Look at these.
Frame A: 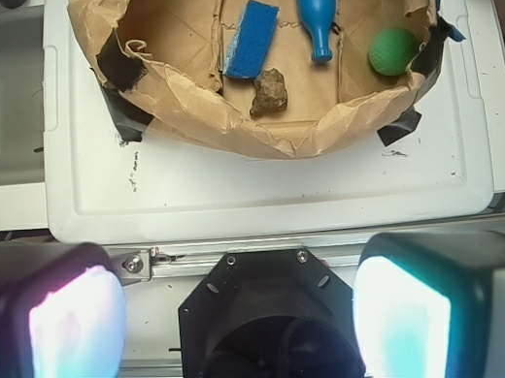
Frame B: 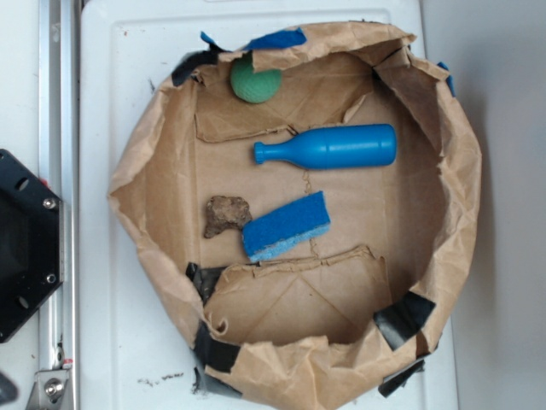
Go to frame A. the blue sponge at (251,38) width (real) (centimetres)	3.0
